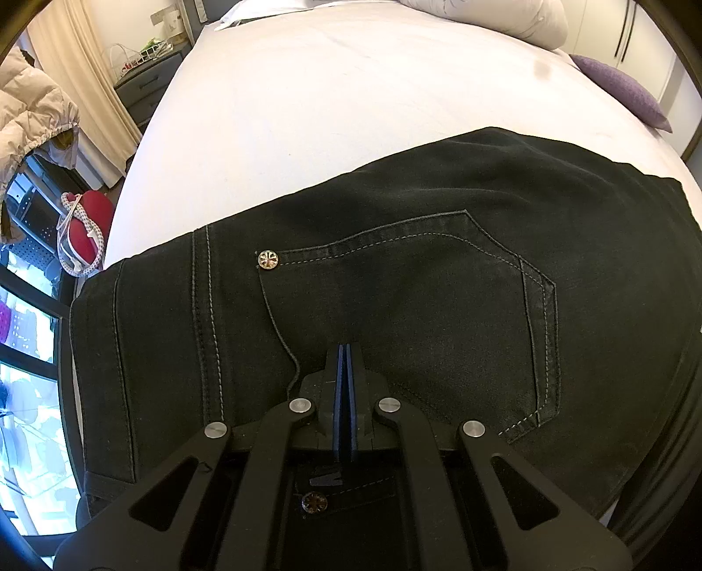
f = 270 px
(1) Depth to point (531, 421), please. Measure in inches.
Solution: approximately 4.2 in
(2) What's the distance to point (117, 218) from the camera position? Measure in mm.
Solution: approximately 224 mm
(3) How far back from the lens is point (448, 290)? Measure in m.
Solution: approximately 0.136 m
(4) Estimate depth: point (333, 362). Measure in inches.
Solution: approximately 4.2 in
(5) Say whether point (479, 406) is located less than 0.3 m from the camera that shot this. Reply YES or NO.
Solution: YES
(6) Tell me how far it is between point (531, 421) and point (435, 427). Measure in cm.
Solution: approximately 8.4 cm
